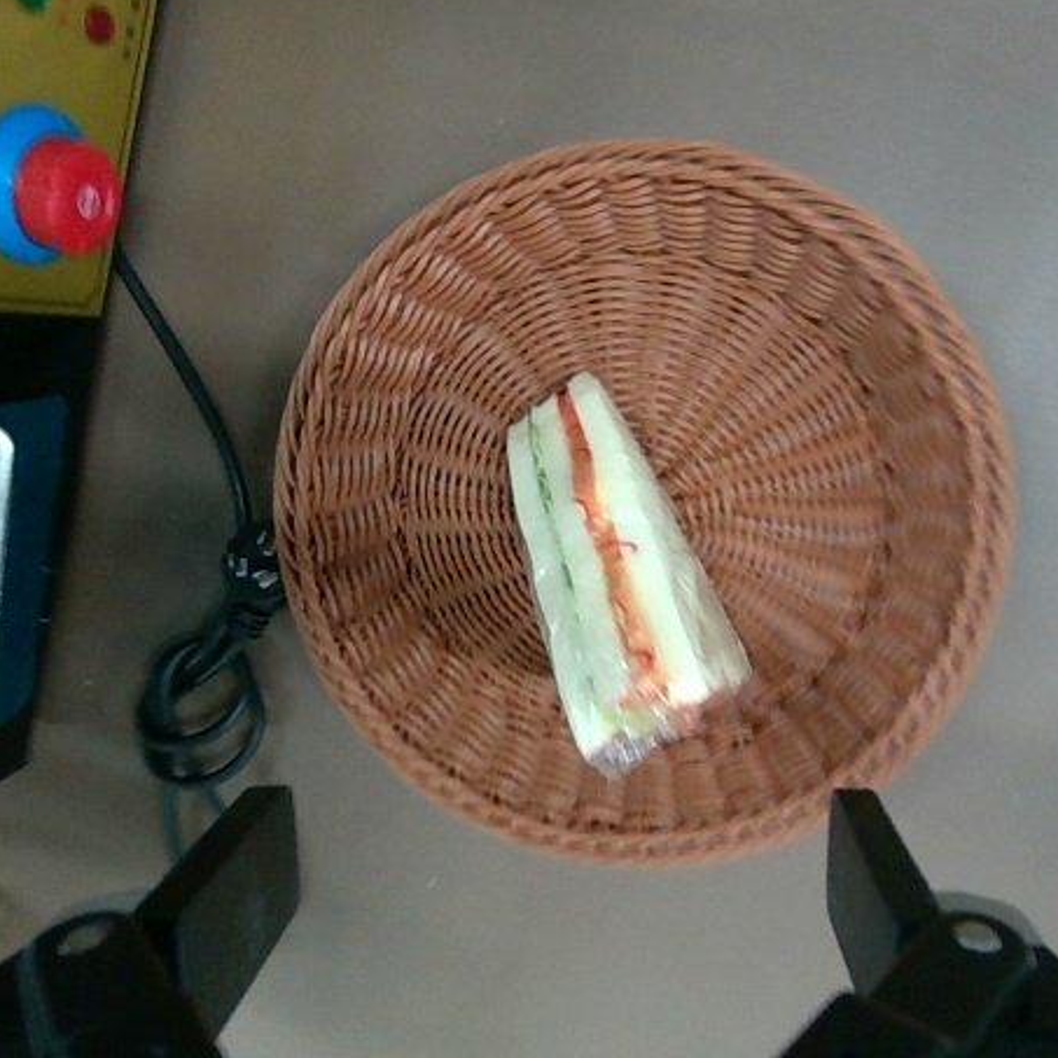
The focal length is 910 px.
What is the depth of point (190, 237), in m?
0.41
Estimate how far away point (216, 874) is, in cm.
11.9
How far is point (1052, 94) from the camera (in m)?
0.37
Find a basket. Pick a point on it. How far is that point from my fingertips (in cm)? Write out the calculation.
Where the fingertips would meet: pixel (569, 799), depth ~ 16.3 cm
Basket: pixel (865, 407), depth ~ 38.7 cm
Ahead = object depth - fingertip depth = 38.7 - 16.3 = 22.4 cm
Right of the fingertips ~ 11.0 cm
Down from the fingertips ~ -9.6 cm
Total distance = sqrt(ahead**2 + right**2 + down**2) = sqrt(22.4**2 + 11.0**2 + (-9.6)**2) = 26.7 cm
